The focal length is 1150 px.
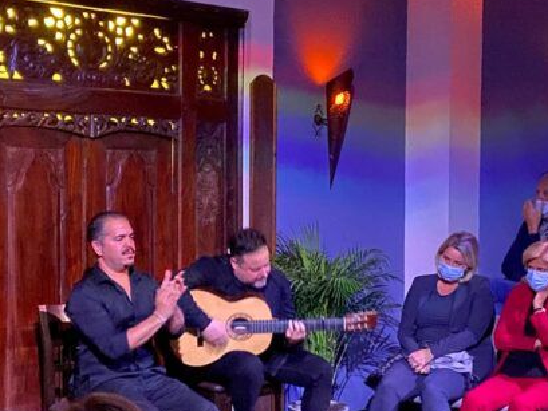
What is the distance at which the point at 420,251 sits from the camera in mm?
7182

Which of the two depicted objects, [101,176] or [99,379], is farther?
[101,176]

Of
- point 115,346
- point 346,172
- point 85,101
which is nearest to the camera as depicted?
point 115,346

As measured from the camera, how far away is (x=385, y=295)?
7.03m

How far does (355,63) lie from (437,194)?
96 centimetres

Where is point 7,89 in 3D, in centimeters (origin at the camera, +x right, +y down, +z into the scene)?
(-124, -54, 530)

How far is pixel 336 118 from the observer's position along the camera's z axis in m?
6.71

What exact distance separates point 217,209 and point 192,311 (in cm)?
113

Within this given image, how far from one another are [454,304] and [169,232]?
60.3 inches

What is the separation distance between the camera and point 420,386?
5.90 meters

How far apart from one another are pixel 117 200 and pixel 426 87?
2.32 meters

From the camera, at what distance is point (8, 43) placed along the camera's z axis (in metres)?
5.32

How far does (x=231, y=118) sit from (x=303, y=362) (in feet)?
4.74

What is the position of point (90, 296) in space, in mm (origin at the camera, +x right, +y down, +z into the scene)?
(-764, 379, 4749)

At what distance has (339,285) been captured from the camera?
609 cm

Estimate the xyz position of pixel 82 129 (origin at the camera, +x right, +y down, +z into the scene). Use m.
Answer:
(-0.94, -0.37, 5.61)

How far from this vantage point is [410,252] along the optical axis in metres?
7.23

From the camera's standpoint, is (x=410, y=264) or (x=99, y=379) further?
(x=410, y=264)

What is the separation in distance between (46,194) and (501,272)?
9.82 ft

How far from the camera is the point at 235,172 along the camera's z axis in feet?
20.5

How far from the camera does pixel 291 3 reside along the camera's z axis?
21.4ft

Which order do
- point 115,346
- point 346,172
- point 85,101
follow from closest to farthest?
point 115,346
point 85,101
point 346,172

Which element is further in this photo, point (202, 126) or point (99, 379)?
point (202, 126)
